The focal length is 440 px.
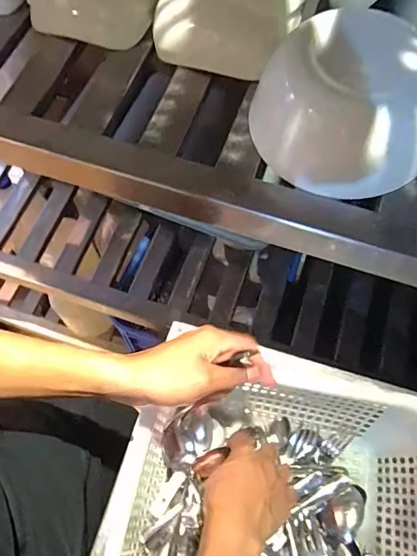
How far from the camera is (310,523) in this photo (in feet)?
1.715

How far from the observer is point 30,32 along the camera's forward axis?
53.5cm

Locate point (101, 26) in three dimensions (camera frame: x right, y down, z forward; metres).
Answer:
(-0.122, -0.283, 0.513)

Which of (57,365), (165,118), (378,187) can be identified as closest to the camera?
(57,365)

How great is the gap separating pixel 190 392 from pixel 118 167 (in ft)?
0.745

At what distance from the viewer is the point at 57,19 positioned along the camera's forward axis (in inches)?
20.32

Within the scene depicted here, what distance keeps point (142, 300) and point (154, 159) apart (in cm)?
43.6

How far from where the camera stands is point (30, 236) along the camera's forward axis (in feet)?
2.925

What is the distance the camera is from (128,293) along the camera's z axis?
843 millimetres

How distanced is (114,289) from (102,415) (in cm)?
25.8

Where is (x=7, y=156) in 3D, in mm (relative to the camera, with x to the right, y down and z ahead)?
(-213, -128, 467)

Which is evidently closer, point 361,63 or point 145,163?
point 361,63

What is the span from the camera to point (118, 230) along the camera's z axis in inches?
35.56

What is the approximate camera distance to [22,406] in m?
0.541

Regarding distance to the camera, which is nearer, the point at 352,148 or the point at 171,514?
the point at 352,148

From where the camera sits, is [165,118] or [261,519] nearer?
[261,519]

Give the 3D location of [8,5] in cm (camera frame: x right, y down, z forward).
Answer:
(-23.9, -32.5, 54.2)

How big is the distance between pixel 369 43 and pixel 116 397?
380 millimetres

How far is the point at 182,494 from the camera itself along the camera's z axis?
52.8 centimetres

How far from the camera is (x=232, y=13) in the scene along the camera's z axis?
47.6 cm

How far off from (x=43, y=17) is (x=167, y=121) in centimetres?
21.1

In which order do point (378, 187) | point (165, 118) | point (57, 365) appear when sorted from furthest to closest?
point (165, 118) → point (378, 187) → point (57, 365)

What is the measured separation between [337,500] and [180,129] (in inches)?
18.65
